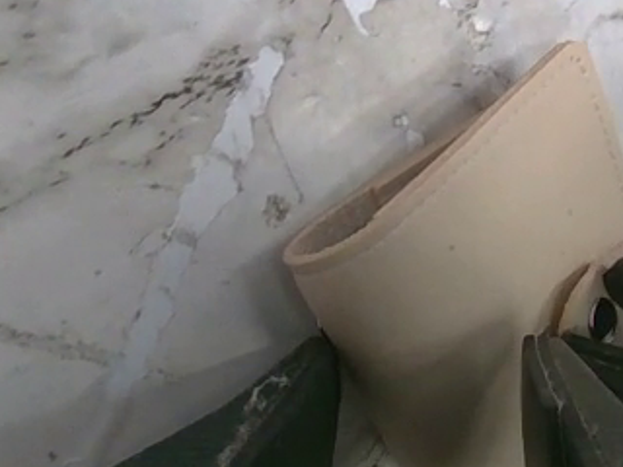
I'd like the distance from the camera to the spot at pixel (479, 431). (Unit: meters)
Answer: 0.159 m.
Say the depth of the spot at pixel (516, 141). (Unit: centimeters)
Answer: 15.0 cm.
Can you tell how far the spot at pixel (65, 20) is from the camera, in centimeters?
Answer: 12.2 cm.
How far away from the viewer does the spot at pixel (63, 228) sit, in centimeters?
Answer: 12.7 cm.
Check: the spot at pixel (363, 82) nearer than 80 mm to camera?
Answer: No.
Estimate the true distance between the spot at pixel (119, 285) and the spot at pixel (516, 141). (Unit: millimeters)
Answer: 72 mm.
